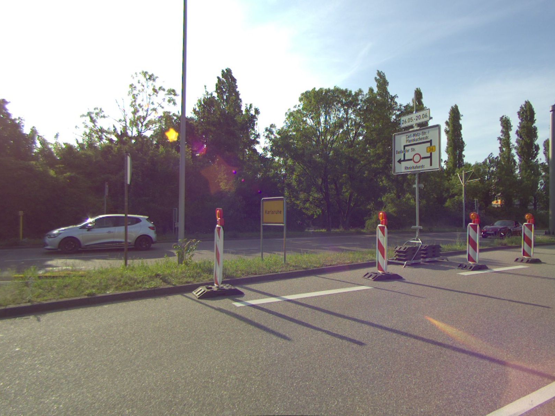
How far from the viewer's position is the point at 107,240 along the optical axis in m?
13.7

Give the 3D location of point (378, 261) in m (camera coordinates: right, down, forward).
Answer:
(2.33, 1.18, 7.82)

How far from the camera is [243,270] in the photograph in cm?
759

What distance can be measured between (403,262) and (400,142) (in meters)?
3.63

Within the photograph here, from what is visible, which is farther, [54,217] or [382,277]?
[54,217]

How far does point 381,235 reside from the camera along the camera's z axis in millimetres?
7712

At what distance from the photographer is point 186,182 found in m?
23.4

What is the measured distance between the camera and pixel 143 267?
296 inches

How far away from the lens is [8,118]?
23413mm

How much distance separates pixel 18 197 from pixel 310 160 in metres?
19.5

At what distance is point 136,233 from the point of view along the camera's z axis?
14.2 meters

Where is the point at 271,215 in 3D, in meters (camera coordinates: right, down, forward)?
(-0.16, 0.18, 9.16)

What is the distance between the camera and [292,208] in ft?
111

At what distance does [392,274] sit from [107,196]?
17414 millimetres

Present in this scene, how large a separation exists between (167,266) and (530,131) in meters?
87.3

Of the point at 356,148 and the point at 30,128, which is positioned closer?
the point at 30,128

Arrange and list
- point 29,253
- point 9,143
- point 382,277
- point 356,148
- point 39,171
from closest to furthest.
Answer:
point 382,277 < point 29,253 < point 39,171 < point 9,143 < point 356,148

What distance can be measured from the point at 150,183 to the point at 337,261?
16.8m

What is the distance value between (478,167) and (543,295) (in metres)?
52.9

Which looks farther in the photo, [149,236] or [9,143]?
[9,143]

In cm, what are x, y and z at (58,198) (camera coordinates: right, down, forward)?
(-1179, -51, 1882)

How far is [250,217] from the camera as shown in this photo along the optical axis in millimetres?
27078

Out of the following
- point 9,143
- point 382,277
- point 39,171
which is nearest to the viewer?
point 382,277
